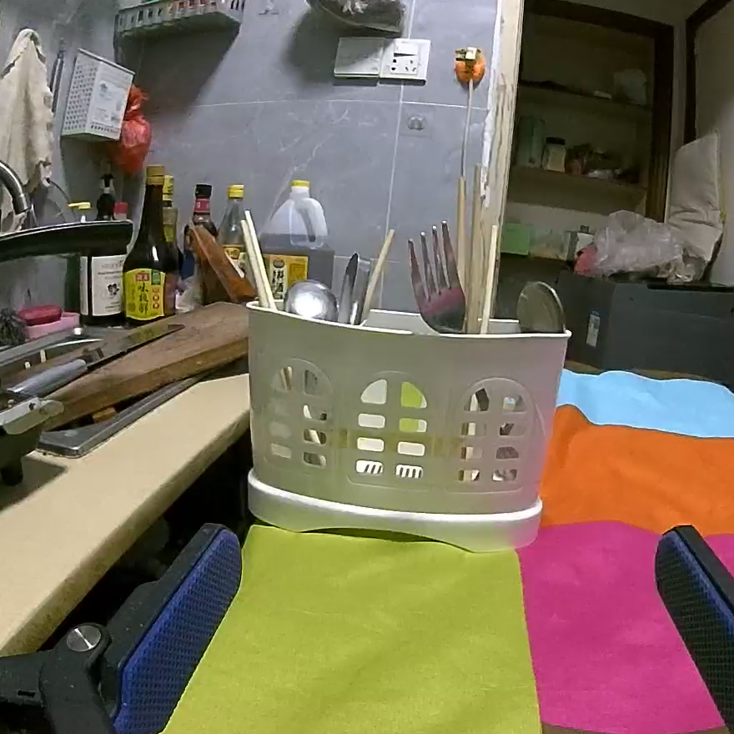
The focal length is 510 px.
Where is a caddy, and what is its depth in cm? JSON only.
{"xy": [406, 439], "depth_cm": 27.3}
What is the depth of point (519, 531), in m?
0.294
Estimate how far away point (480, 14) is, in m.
0.775
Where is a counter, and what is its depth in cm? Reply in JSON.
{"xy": [22, 538], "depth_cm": 20.6}
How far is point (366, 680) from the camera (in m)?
0.178
